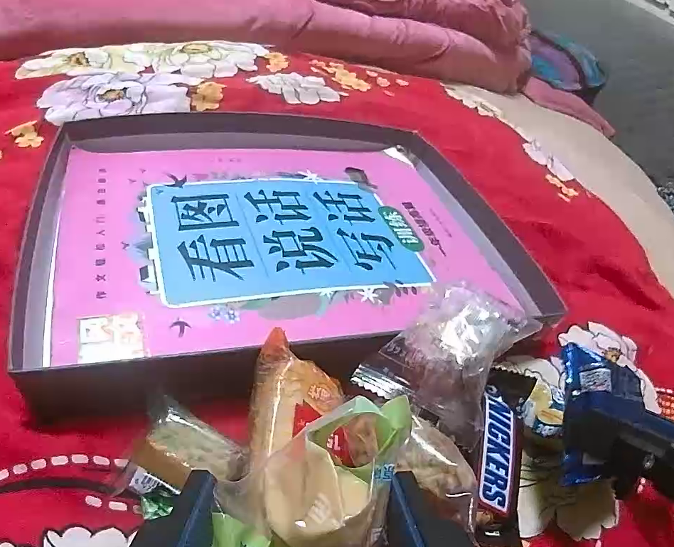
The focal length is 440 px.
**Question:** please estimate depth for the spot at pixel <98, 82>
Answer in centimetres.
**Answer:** 36.2 cm.

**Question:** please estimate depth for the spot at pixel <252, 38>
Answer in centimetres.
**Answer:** 59.8 cm.

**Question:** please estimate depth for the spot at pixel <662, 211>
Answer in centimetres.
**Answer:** 84.7 cm.

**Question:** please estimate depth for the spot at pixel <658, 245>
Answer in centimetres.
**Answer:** 59.3 cm.

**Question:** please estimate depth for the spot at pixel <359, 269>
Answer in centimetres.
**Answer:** 26.7 cm.

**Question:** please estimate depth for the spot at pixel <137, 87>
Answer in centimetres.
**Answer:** 36.6 cm.

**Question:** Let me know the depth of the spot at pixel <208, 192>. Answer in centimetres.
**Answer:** 28.8 cm.

